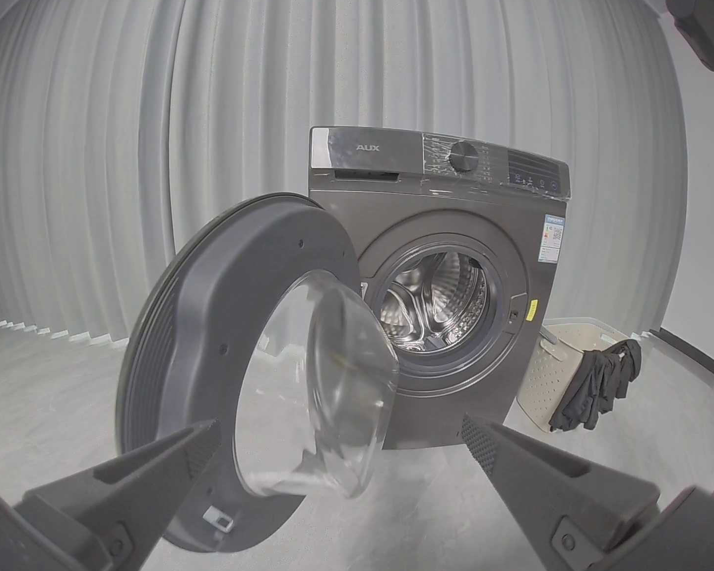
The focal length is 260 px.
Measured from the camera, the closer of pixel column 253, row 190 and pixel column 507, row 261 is pixel column 507, row 261.
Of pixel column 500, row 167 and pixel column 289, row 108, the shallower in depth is pixel column 500, row 167.
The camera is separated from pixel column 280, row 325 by 8.7 in.
